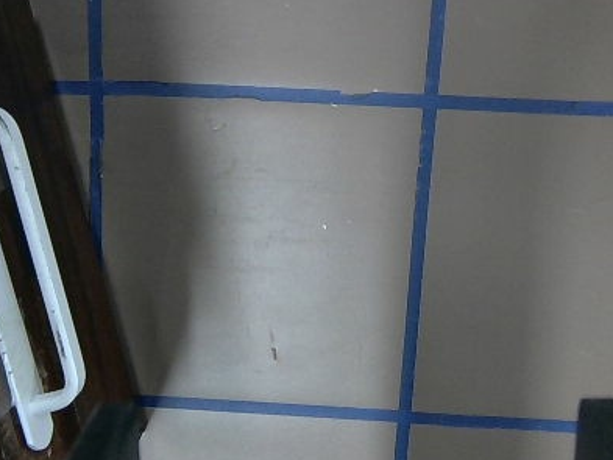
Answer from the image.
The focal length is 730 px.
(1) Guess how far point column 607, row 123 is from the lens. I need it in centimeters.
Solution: It's about 50.7 centimeters away.
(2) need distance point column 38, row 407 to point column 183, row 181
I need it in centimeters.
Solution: They're about 19.8 centimeters apart.
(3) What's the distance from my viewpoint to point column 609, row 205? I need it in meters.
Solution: I'd estimate 0.518 meters.
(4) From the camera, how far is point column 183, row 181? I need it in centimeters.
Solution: Close to 52.6 centimeters.
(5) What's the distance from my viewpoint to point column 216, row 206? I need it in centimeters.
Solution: Approximately 52.9 centimeters.
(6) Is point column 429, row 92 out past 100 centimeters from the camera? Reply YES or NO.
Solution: NO
